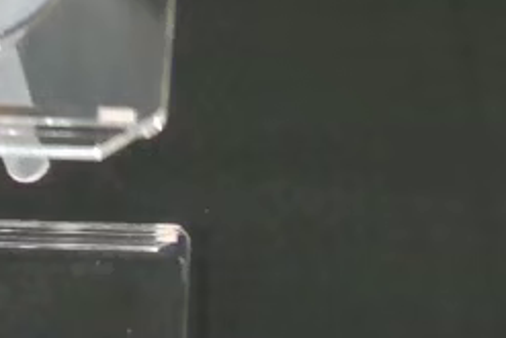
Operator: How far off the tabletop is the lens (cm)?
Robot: 36.3
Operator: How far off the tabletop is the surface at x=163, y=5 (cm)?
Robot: 18.5
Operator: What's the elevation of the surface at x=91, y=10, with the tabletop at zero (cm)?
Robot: 18.4
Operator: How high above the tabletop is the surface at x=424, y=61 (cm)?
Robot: 0.0
